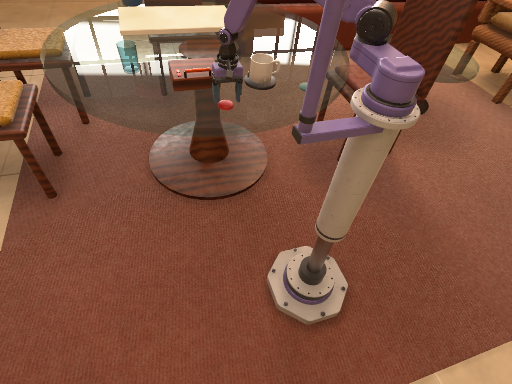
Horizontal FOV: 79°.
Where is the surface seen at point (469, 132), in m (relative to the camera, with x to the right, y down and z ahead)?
(1.717, -0.479, 2.484)

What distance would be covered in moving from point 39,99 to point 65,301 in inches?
67.53

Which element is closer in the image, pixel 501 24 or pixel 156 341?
pixel 156 341

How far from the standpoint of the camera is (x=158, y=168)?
1877 mm

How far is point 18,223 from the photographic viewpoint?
157.2cm

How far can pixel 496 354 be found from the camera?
4.375ft

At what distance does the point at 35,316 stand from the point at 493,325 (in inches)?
79.08

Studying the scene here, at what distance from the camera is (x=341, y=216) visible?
3.278 ft

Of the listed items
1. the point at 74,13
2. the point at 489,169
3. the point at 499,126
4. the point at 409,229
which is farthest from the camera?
the point at 74,13

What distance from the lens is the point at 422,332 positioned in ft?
4.48

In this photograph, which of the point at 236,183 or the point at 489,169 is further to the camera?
the point at 489,169

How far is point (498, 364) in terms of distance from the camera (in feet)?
4.29

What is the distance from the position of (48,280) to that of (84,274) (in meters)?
0.15

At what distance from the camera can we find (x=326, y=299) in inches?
54.58

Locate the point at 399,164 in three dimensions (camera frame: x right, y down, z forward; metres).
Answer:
(0.994, -0.191, 2.139)

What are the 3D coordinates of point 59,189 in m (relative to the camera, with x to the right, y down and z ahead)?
(-1.109, -0.014, 1.743)

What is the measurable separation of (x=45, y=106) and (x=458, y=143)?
310.2 centimetres

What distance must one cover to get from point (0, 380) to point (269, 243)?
118.9 centimetres

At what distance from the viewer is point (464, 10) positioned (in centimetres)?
152.9

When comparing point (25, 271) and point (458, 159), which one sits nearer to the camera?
point (25, 271)

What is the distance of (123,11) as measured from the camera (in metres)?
1.60

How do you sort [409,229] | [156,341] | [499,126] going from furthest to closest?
1. [499,126]
2. [409,229]
3. [156,341]

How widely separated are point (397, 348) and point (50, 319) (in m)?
1.46
